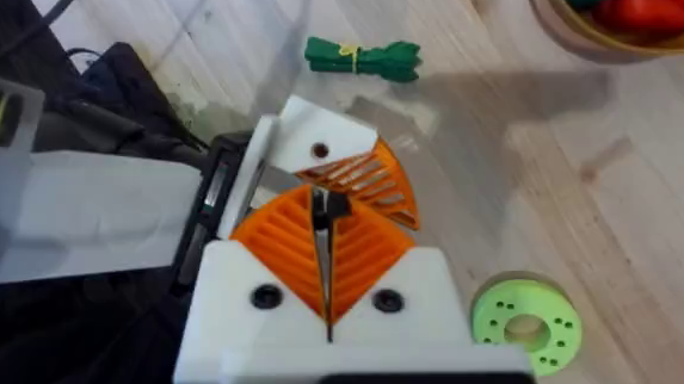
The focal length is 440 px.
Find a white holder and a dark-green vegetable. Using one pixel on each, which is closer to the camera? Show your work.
White holder: at (296, 131), depth: about 23.3 cm
Dark-green vegetable: at (362, 56), depth: about 37.1 cm
Depths: 23.3 < 37.1
Answer: white holder
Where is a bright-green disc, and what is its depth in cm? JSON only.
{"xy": [525, 324], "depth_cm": 39.5}
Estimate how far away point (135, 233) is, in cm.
21.7
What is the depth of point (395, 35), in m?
0.381
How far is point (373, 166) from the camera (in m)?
0.236
